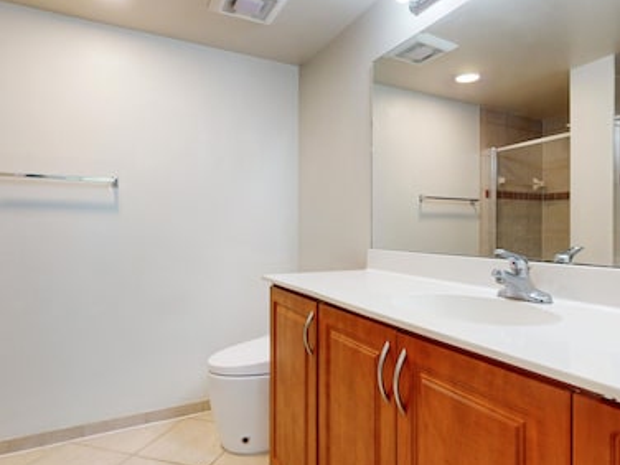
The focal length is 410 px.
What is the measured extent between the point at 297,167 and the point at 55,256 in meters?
1.35

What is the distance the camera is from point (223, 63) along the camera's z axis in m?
2.32

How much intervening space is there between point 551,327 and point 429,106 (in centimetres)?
109

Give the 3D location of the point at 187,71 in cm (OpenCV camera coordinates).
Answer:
(-66, -88, 224)

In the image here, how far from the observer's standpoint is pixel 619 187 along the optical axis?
1013mm

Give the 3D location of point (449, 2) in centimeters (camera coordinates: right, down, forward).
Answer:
(51, -84, 145)

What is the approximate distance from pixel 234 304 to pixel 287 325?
1016mm

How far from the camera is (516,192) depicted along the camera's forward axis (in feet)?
4.32

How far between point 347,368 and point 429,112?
1099 millimetres

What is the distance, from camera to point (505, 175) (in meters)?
1.37

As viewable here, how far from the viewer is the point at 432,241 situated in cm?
160

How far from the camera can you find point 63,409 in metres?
2.01

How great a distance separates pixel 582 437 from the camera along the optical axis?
0.52 meters

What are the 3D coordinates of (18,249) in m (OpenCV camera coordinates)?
(-1.33, 0.08, 1.93)

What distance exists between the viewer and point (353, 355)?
1.03 metres

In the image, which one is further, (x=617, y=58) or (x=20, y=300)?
(x=20, y=300)

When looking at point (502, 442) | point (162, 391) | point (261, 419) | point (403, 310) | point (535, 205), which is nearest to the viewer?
point (502, 442)

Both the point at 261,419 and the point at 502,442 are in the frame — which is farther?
the point at 261,419

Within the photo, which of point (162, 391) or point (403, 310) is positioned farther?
point (162, 391)

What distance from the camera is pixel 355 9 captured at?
1863 millimetres

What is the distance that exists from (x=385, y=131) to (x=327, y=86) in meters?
0.59

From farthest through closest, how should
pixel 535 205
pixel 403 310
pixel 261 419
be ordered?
pixel 261 419
pixel 535 205
pixel 403 310

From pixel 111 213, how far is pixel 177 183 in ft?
1.16
